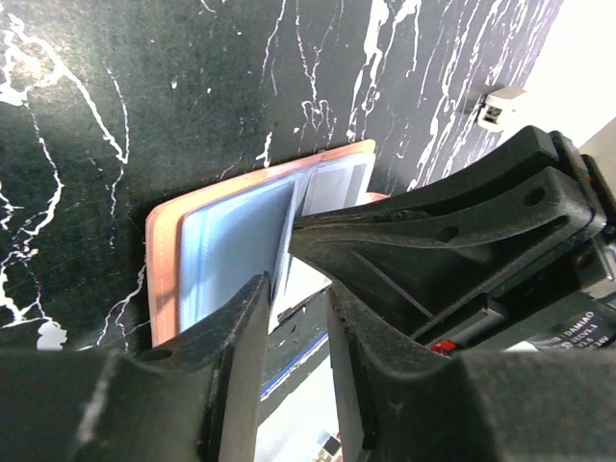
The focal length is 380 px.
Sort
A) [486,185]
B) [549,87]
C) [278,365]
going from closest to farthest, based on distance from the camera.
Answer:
[486,185] < [278,365] < [549,87]

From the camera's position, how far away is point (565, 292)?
0.130 meters

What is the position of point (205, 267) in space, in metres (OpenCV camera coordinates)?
(-0.038, 0.013, 0.150)

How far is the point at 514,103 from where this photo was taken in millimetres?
422

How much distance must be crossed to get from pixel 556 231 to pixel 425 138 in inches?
8.32

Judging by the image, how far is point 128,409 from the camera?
38mm

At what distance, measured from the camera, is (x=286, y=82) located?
148 millimetres

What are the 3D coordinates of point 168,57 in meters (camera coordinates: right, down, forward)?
(-0.037, -0.049, 0.104)

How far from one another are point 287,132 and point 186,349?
0.112 meters

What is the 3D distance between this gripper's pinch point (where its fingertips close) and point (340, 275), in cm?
4.5

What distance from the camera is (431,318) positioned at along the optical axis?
0.170 m

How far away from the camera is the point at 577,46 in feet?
1.826

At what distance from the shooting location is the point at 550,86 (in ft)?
1.963

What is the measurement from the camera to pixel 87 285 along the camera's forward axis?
0.118m

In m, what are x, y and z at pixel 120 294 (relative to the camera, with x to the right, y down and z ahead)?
(-0.063, 0.021, 0.131)

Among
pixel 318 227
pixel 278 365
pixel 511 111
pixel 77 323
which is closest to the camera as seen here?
pixel 77 323

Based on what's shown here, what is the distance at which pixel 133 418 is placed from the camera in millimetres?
39

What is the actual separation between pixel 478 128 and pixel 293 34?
0.403 m

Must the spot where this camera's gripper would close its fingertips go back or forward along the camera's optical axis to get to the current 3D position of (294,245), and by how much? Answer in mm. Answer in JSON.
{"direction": "forward", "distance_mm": 37}

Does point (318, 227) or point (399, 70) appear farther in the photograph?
point (399, 70)

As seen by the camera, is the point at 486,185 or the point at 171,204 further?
the point at 486,185

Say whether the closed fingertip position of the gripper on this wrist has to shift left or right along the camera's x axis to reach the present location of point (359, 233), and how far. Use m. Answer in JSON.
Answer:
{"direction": "right", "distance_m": 0.028}

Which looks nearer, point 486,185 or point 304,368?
point 486,185

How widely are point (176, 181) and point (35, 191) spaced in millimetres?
43

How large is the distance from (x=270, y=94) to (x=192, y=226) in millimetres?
58

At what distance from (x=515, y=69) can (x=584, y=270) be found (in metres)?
0.459

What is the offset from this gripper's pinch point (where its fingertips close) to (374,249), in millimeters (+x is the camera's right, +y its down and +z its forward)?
(35, -12, 21)
